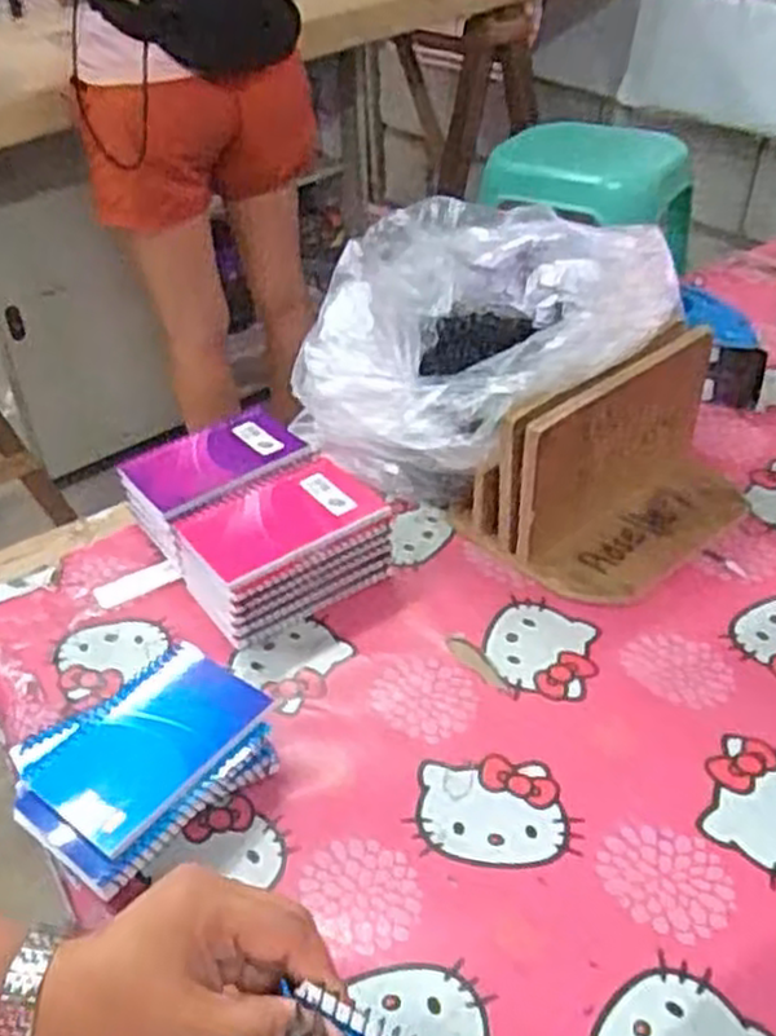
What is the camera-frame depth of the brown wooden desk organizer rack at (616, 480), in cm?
68.1
